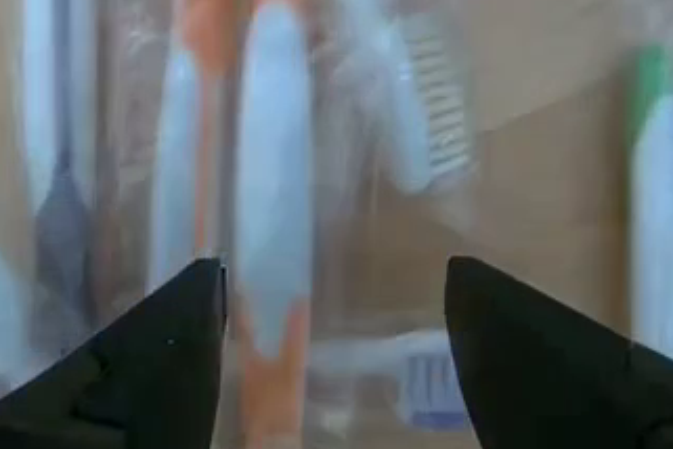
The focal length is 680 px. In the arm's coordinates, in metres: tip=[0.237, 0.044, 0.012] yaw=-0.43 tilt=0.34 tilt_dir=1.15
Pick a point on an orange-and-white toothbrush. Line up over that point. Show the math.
Orange-and-white toothbrush: at (273, 177)
Spot straight below the gripper: (320, 260)
Error right in the picture ≈ -0.009 m
Error up in the picture ≈ 0.016 m
Picture right, in the arm's axes = (cos(yaw), sin(yaw)) = (cos(-0.43), sin(-0.43)) = (0.909, -0.417)
Picture up, in the arm's axes = (-sin(yaw), cos(yaw)) = (0.417, 0.909)
Move = error right * picture right + error up * picture up = -0.009 * (0.909, -0.417) + 0.016 * (0.417, 0.909) = (-0.002, 0.018) m
New position = tip + move = (0.237, 0.044) + (-0.002, 0.018) = (0.235, 0.062) m
Distance to move = sqrt((-0.002)^2 + 0.018^2) = 0.018 m
Already lined up (within 0.02 m)? 0.018 < 0.02, so yes
